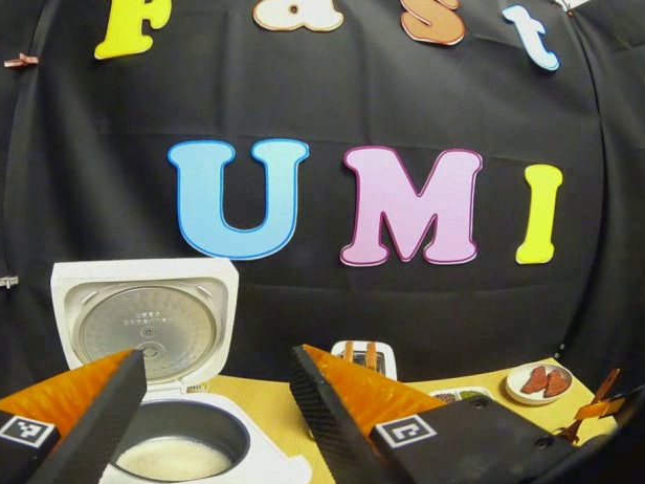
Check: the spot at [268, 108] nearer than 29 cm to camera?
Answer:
nope
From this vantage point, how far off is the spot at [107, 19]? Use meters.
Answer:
0.61 m
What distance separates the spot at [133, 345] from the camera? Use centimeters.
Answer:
38 cm
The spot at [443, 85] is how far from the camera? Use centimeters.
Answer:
73 cm
